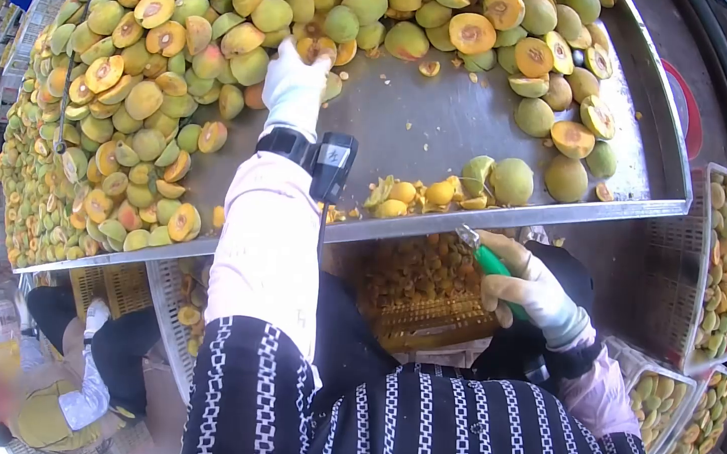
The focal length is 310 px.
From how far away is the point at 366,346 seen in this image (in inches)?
17.73

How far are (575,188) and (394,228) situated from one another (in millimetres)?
250

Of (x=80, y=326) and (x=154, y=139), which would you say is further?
(x=80, y=326)

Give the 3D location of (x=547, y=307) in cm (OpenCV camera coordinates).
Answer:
(19.2, 7.7, 26.9)

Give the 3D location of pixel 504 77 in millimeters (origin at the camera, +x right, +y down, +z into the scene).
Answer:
(200, -212, 365)

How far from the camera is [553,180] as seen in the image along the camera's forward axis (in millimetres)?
344

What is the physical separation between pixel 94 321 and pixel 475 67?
120.2 cm

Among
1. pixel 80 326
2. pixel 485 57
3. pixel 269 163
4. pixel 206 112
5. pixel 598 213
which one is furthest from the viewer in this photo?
pixel 80 326

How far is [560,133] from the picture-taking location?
33.0 centimetres

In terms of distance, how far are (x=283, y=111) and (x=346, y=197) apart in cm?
14.9

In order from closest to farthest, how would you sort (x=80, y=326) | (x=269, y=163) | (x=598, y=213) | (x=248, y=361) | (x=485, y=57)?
(x=248, y=361) → (x=269, y=163) → (x=598, y=213) → (x=485, y=57) → (x=80, y=326)

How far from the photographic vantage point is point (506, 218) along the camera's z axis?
32.7 centimetres

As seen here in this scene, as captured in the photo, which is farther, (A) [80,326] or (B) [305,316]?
(A) [80,326]

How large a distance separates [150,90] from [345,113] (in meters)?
0.302

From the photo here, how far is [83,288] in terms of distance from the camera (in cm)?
88.7

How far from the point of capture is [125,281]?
2.814ft

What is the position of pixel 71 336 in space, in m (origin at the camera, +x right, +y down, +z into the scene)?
(-1.179, 0.422, 0.763)

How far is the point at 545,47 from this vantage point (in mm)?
299

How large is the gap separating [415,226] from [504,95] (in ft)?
0.754

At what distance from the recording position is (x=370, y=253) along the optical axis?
0.786m

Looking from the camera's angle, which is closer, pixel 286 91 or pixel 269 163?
pixel 269 163

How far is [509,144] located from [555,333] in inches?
9.60

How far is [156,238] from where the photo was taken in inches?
17.54
